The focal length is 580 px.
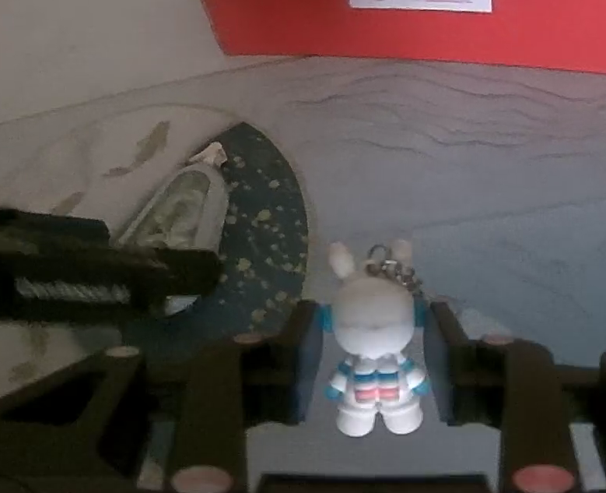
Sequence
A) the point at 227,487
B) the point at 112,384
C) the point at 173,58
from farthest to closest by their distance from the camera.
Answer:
the point at 173,58
the point at 112,384
the point at 227,487

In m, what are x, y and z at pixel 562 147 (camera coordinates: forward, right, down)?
(0.252, 0.123, -0.045)

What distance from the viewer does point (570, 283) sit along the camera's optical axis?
0.212 metres

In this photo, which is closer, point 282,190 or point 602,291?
point 602,291

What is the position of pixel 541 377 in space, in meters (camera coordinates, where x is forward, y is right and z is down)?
(0.088, 0.038, 0.022)

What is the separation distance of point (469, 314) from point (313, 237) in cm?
7.8

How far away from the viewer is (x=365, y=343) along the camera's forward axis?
0.490 feet

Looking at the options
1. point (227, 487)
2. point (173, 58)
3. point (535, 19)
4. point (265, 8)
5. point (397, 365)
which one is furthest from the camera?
point (173, 58)

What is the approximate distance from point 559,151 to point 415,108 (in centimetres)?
7.9

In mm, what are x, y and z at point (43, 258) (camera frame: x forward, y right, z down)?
(144, -69, 5)

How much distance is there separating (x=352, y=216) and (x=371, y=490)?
0.200m

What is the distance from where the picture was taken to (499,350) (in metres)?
0.105

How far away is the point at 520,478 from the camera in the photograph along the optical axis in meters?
0.063

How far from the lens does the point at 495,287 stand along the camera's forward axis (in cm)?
22.0

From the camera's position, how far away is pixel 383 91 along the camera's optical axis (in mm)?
305

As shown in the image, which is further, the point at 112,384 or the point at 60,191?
the point at 60,191

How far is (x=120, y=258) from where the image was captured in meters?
0.168

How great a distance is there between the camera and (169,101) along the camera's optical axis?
1.139 feet

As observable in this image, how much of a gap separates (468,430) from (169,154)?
215 millimetres

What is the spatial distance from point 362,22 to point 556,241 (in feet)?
0.534

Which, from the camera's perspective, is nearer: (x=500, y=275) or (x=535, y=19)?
(x=500, y=275)

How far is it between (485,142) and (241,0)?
6.48 inches

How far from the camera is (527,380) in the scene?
0.088 metres
